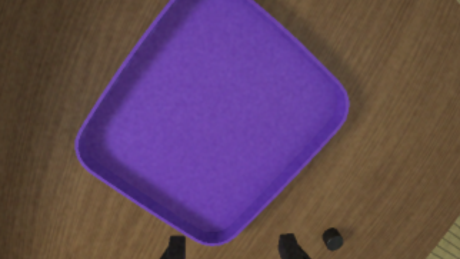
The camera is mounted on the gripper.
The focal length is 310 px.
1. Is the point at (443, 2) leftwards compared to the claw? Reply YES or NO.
NO
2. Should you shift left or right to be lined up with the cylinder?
right
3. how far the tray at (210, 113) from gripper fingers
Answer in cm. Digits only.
23.8
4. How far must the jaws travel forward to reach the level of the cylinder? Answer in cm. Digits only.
22.3
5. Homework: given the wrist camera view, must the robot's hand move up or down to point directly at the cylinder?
down
